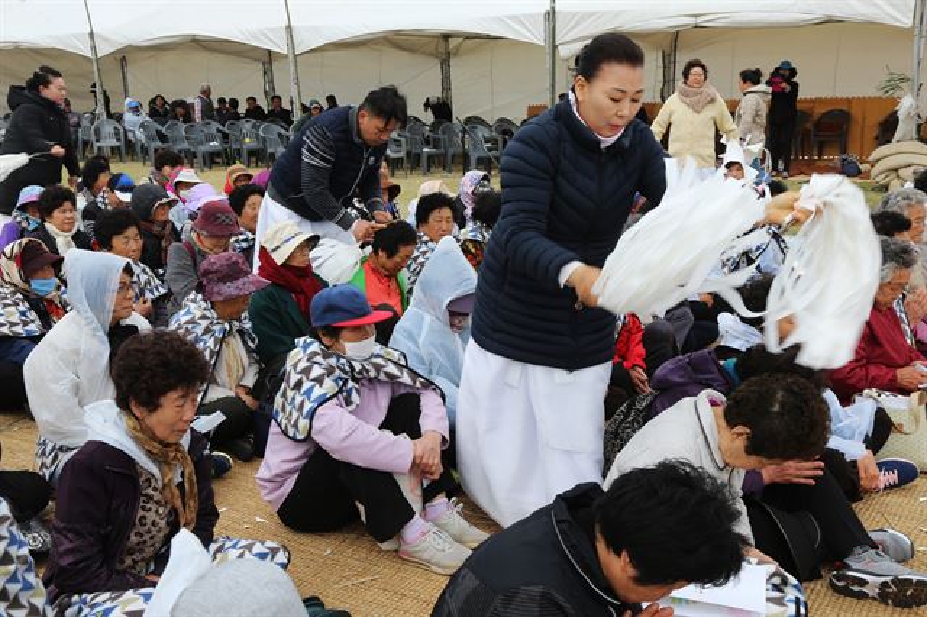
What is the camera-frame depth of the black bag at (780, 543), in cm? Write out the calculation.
Edges: (745, 499), (823, 563)
Actual span across the view: about 34.0 cm
Span in pixels = sqrt((823 - 745)^2 + (563 - 499)^2) = 101 px
Focal length: about 870 px
Distance = focal length * actual span / span in pixels = 870 * 34.0 / 101 = 292.9 cm
